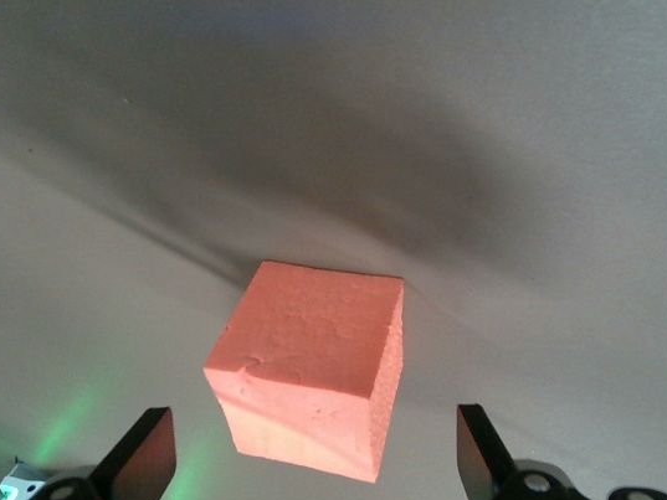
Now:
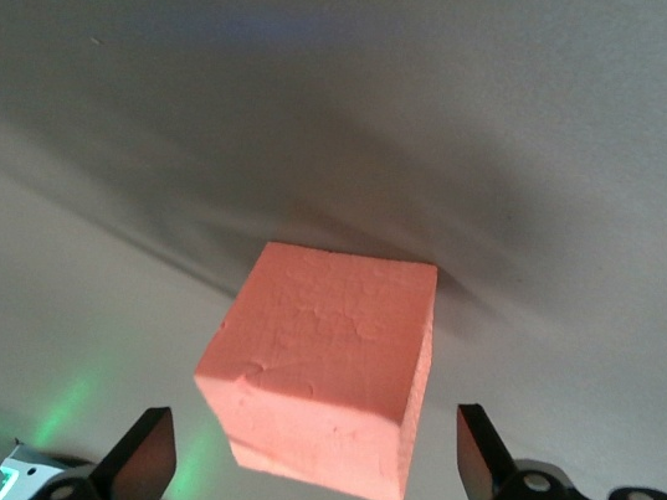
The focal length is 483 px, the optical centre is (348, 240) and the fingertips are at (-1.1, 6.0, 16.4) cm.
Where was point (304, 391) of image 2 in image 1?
[293, 378]
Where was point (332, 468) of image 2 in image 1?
[316, 448]
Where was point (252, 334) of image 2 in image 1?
[251, 335]
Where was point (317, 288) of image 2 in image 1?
[304, 298]
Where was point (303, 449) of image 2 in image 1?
[293, 432]
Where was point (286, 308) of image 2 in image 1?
[278, 314]
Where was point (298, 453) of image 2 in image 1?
[289, 436]
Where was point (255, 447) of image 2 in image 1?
[252, 432]
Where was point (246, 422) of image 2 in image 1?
[245, 408]
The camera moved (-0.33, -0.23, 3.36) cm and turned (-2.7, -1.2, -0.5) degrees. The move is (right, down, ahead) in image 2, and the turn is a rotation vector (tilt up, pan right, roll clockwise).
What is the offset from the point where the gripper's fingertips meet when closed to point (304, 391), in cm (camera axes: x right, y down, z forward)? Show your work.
Same point in image 1: (293, 378)
Lens distortion: small
Without the rotation = (293, 378) rotated by (2.7, 1.2, 0.5) degrees = (303, 353)
Disparity in y = 353 − 391 = -38 px
Pixels from centre = 353 − 240 = 113 px
Depth = (focal length × move down − pixels from centre × move ahead) / disparity = (483 × (-0.23) − 113 × 3.36) / (-38) = (-111.09 − 379.68) / (-38) = -490.77 / (-38) = 12.9 cm
Right of the camera = (x − centre x) × depth / focal length = (304 − 348) × 12.9 / 483 = -1.2 cm
Down from the camera = (y − centre y) × depth / focal length = (391 − 240) × 12.9 / 483 = 4.0 cm
Offset = (right, down, depth) − fingertips = (-1.2, 4.0, 12.9) − (-1.1, 6.0, 16.4) = (-0.1, -2.0, -3.5) cm
If I closed now, would that point be between the fingertips? no
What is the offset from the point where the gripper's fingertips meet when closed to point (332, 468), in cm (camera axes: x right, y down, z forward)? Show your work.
Same point in image 1: (316, 448)
Lens distortion: small
Without the rotation = (316, 448) rotated by (2.7, 1.2, 0.5) degrees = (325, 421)
Disparity in y = 421 − 468 = -47 px
Pixels from centre = 421 − 240 = 181 px
Depth = (focal length × move down − pixels from centre × move ahead) / disparity = (483 × (-0.23) − 181 × 3.36) / (-47) = (-111.09 − 608.16) / (-47) = -719.25 / (-47) = 15.3 cm
Right of the camera = (x − centre x) × depth / focal length = (332 − 348) × 15.3 / 483 = -0.5 cm
Down from the camera = (y − centre y) × depth / focal length = (468 − 240) × 15.3 / 483 = 7.2 cm
Offset = (right, down, depth) − fingertips = (-0.5, 7.2, 15.3) − (-1.1, 6.0, 16.4) = (0.6, 1.2, -1.1) cm
If I closed now, would that point be between the fingertips? maybe
